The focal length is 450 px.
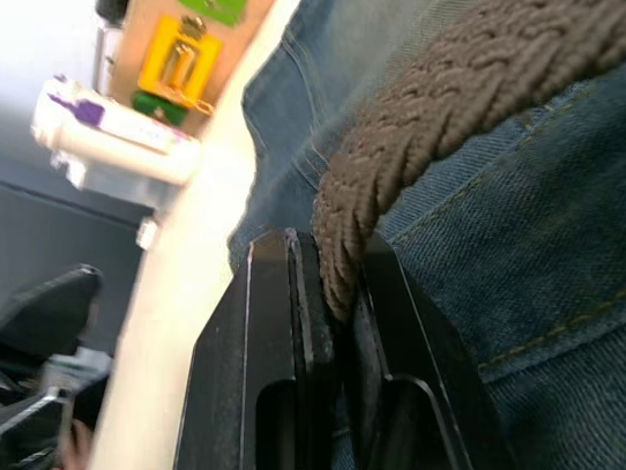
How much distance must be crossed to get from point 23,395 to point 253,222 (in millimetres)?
157

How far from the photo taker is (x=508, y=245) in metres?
0.100

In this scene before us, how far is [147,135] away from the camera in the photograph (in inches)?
21.30

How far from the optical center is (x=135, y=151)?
0.549m

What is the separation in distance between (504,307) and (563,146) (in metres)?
0.036

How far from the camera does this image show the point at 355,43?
9.70 inches

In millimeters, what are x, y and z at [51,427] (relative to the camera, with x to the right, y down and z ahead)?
(-80, 59, 136)

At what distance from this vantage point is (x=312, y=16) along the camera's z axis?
0.309 meters

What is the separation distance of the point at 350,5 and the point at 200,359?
256mm

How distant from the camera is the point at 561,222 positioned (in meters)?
0.093

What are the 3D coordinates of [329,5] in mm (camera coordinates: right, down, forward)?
(10, -150, 291)

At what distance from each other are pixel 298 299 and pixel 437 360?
0.068ft

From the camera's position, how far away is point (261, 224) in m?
0.280

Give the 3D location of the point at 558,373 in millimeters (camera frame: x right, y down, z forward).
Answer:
(45, 25, 85)

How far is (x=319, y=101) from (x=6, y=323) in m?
0.197

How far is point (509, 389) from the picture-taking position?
0.091 meters

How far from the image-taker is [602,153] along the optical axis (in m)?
0.090

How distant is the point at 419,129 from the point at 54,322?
0.170m

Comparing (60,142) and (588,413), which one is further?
(60,142)

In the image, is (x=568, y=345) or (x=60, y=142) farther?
(x=60, y=142)

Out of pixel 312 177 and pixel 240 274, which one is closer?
pixel 240 274

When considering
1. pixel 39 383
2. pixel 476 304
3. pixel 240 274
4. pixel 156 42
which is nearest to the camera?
pixel 240 274

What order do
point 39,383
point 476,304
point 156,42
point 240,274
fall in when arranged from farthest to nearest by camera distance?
point 156,42, point 39,383, point 476,304, point 240,274
